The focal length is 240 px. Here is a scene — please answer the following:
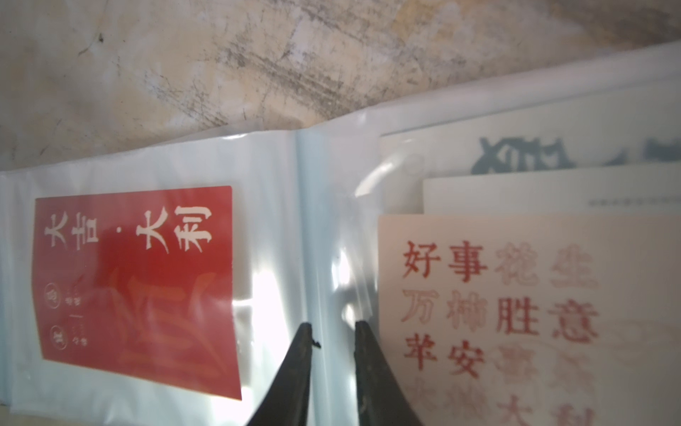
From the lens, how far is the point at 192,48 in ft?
0.42

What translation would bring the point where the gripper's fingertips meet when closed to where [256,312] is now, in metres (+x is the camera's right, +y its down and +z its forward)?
(-0.034, -0.006, 0.010)

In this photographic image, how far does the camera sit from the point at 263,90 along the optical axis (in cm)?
12.0

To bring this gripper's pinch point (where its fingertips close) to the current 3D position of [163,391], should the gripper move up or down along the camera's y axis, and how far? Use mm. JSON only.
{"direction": "down", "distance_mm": 40}

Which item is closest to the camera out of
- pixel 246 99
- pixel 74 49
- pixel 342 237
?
pixel 342 237

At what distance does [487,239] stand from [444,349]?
0.119 feet

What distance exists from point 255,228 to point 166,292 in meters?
0.06

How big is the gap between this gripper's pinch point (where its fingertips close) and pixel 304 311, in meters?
0.02

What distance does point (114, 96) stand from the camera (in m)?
0.14

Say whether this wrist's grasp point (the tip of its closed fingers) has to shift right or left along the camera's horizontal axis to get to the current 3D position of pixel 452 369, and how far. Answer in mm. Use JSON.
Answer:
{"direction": "right", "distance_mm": 38}

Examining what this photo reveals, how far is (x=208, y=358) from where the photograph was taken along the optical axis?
11.2cm

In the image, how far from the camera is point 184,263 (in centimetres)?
11.3

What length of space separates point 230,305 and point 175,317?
3.2 centimetres

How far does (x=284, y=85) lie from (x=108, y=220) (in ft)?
0.38

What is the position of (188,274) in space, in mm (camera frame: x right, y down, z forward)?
(-68, 31, 112)

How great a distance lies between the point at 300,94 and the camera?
0.383ft

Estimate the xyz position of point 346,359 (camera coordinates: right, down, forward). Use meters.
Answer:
(0.006, 0.060, 0.098)

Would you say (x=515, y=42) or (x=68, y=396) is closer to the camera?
(x=515, y=42)

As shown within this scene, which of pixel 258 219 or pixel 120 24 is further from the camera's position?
pixel 120 24

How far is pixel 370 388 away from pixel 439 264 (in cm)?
4.0

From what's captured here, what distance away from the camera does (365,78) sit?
0.363 feet

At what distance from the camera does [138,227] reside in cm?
12.1

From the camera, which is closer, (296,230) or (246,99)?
(296,230)

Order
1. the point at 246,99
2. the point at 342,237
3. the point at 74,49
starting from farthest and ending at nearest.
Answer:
the point at 74,49 → the point at 246,99 → the point at 342,237

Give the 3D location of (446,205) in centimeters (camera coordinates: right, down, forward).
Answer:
(3.8, 0.0, 7.9)

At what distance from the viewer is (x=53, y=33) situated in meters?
0.15

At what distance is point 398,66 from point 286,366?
11.8 centimetres
